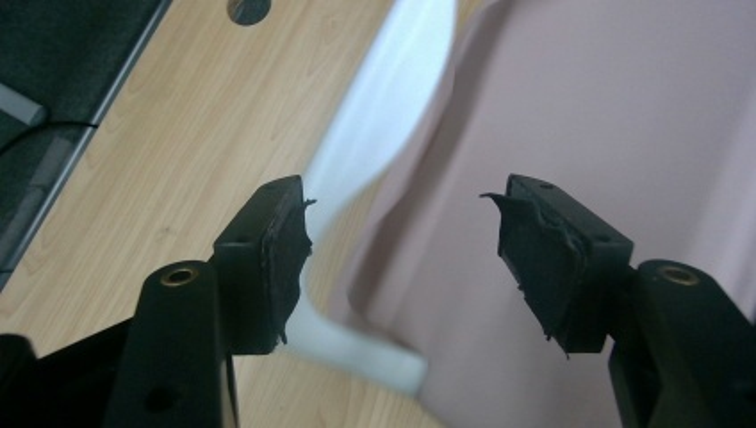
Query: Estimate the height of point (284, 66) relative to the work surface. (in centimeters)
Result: 0.0
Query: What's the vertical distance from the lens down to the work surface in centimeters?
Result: 35.4
